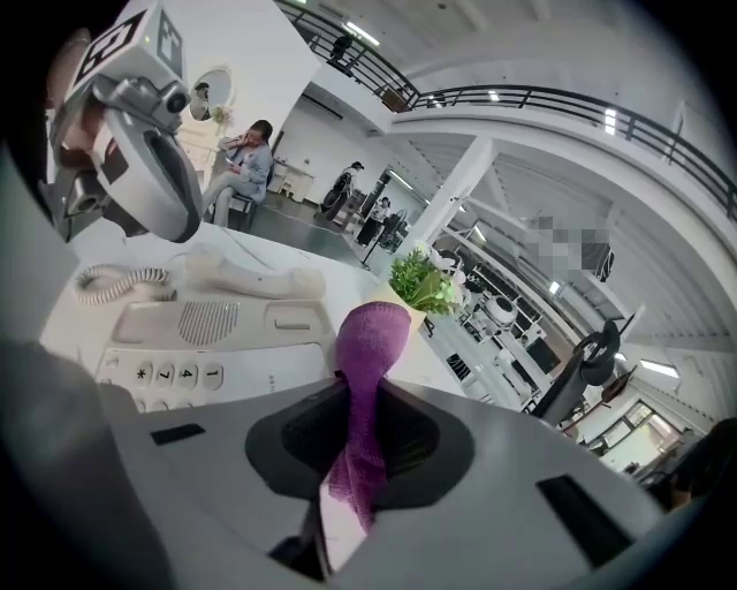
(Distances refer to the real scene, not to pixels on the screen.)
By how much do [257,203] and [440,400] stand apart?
208.0 centimetres

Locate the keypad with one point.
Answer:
(188, 375)

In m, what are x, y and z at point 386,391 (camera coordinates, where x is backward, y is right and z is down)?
(-0.089, 0.011, 0.055)

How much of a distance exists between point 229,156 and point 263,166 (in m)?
0.355

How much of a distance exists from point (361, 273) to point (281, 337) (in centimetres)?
40.5

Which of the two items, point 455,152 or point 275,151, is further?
point 275,151

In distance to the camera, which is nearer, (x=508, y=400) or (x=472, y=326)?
(x=508, y=400)

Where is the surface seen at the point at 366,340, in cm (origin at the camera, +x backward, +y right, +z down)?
(-10.7, 0.0, 3.0)

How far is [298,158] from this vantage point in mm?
3209

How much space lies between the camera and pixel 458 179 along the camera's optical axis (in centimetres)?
158.0

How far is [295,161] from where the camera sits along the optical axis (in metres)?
3.233

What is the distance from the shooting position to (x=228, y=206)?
1.204m

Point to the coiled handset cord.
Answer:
(115,281)

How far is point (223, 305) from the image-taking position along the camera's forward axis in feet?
0.435

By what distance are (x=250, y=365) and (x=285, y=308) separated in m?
0.067

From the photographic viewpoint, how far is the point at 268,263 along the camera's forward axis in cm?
30.9

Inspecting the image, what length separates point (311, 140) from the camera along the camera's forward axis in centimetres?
304.3

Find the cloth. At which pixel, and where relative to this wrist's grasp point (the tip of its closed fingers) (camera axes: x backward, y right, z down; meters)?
[369, 345], offset (0.001, 0.009, -0.020)

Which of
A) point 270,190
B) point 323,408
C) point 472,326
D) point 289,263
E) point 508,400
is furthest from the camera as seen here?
point 472,326

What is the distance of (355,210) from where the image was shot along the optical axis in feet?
13.708
